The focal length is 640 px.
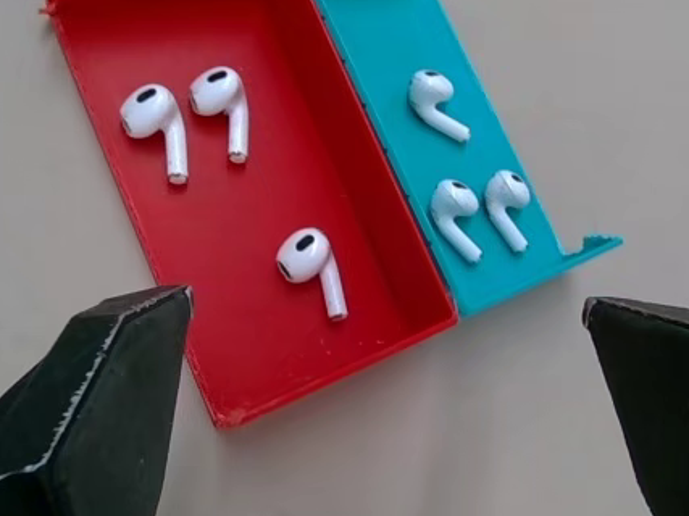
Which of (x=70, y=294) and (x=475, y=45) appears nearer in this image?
(x=70, y=294)

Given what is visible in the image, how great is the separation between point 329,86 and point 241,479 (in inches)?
4.93

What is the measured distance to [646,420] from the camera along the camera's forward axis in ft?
0.286

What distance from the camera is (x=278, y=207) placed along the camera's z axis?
0.210m

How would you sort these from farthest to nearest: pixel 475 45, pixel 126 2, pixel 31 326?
pixel 475 45
pixel 126 2
pixel 31 326

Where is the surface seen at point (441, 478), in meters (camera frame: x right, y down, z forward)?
(0.031, 0.071, 0.204)

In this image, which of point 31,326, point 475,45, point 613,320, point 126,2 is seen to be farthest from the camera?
point 475,45

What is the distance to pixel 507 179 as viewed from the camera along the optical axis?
0.233 meters

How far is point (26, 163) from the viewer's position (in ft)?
0.625

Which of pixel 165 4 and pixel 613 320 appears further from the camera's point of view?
pixel 165 4

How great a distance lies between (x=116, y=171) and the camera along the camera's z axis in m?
0.197

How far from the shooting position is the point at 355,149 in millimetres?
207

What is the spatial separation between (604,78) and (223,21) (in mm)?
168

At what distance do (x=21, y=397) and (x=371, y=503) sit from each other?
15.0cm

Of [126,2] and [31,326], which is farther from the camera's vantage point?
[126,2]

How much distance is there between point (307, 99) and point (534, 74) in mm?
106

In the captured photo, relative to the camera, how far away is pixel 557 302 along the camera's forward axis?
9.39 inches

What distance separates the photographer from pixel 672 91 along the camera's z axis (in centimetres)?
29.6

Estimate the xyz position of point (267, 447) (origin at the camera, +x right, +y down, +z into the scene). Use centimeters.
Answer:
(-2.3, 5.6, 18.9)

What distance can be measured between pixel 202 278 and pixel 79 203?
0.140 feet

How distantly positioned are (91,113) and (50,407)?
157 mm

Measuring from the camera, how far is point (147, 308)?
85mm

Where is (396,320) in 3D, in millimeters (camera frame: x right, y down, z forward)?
(17, 20, 211)
